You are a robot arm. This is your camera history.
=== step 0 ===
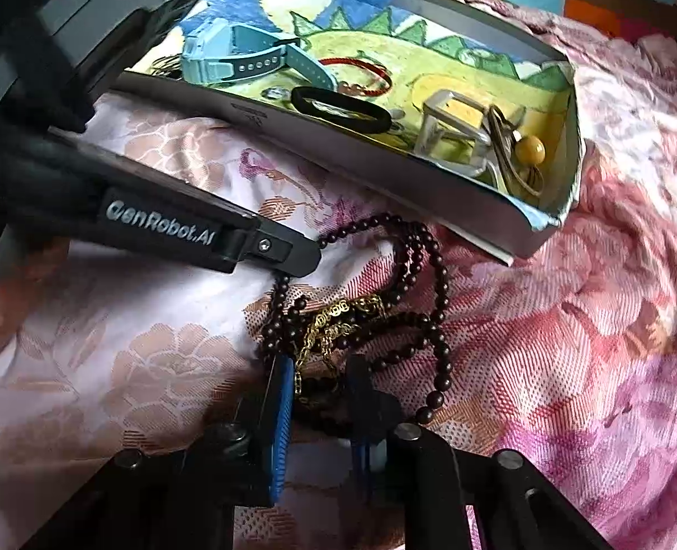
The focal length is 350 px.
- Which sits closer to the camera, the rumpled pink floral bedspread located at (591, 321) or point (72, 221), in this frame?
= point (72, 221)
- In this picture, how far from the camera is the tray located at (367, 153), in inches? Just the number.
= 5.9
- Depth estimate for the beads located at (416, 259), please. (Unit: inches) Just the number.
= 6.3
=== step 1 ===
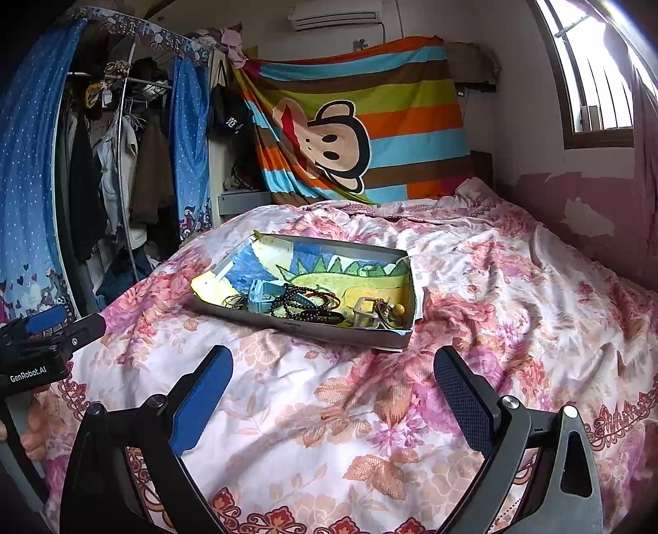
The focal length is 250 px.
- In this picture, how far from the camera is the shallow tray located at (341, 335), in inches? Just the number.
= 13.1
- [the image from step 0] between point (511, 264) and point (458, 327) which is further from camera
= point (511, 264)
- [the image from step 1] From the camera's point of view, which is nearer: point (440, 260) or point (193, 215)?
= point (440, 260)
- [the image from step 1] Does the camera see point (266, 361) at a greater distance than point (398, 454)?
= Yes.
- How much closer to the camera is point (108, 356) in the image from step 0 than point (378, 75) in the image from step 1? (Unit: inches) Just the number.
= 47.3
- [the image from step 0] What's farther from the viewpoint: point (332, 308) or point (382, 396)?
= point (332, 308)
